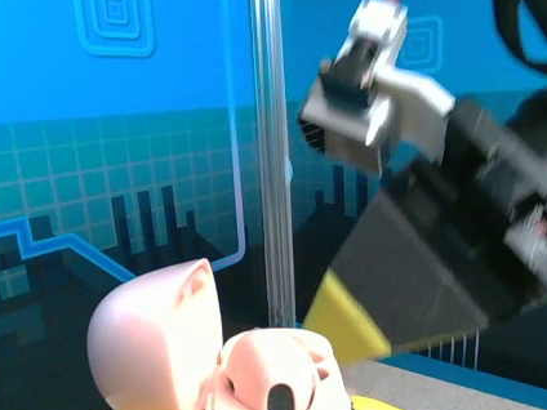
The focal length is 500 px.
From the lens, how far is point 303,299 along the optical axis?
945 mm

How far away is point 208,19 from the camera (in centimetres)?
79.2

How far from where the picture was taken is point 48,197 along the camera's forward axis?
61.0cm

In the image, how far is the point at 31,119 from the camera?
0.590m

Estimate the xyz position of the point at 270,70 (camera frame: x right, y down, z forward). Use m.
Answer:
(-0.005, -0.225, 0.863)

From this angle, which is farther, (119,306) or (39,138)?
(39,138)

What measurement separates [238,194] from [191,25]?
0.276m

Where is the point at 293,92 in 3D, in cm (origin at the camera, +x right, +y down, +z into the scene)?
(3.4, -19.1, 87.2)

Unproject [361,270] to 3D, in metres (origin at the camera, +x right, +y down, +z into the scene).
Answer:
(0.031, 0.023, 0.175)

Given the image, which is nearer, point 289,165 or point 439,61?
point 439,61

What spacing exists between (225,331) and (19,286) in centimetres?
37.5

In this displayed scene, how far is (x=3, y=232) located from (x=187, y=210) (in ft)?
0.911

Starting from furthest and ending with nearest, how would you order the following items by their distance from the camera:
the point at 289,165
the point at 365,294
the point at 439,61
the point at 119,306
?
the point at 289,165 → the point at 439,61 → the point at 365,294 → the point at 119,306

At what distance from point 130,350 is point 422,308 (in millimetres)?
118

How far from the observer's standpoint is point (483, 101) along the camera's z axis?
683 millimetres

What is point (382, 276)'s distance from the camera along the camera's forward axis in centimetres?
17.3

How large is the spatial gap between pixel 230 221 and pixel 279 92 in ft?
0.772

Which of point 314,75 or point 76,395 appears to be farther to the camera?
point 314,75

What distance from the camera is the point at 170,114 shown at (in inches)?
29.47

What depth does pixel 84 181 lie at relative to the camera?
647 mm

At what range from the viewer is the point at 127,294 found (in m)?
0.080

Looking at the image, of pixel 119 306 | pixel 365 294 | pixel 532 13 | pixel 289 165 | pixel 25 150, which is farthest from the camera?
pixel 289 165

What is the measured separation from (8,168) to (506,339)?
2.293 feet
